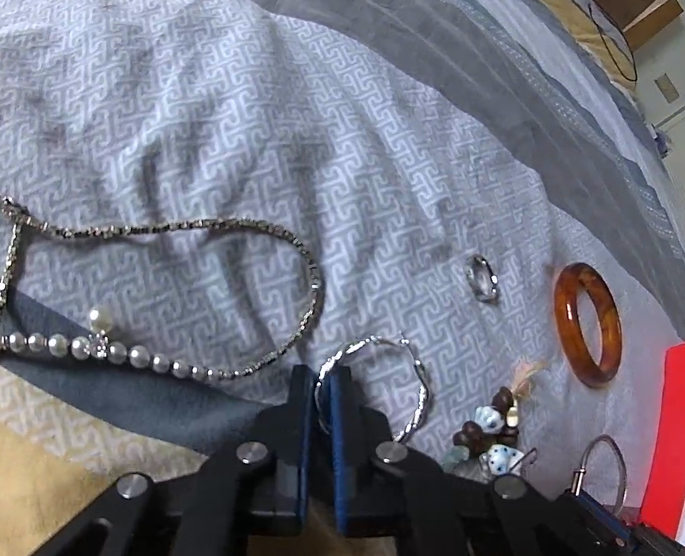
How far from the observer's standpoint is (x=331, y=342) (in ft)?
0.37

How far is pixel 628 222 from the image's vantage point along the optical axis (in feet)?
0.98

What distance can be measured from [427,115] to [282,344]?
5.37 inches

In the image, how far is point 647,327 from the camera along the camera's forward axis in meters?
0.25

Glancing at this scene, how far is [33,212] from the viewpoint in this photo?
0.263 ft

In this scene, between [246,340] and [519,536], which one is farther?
[246,340]

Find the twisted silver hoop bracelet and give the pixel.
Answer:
[412,387]

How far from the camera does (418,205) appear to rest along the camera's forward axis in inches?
5.92

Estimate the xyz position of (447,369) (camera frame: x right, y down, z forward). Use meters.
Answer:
(0.036, 0.032, 0.128)

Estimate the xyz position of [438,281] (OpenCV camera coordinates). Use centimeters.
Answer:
(3.6, 0.1, 14.0)

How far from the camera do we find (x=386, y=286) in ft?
0.42

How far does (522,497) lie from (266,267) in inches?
3.51

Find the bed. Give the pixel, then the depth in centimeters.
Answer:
(175, 103), 11.2 centimeters

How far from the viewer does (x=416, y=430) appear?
11.4cm

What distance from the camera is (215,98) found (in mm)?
119

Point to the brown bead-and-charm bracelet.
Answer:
(487, 428)

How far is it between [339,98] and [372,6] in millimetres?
115

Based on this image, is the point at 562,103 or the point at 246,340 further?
the point at 562,103

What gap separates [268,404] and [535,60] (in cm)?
45.8

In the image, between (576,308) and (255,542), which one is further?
(576,308)
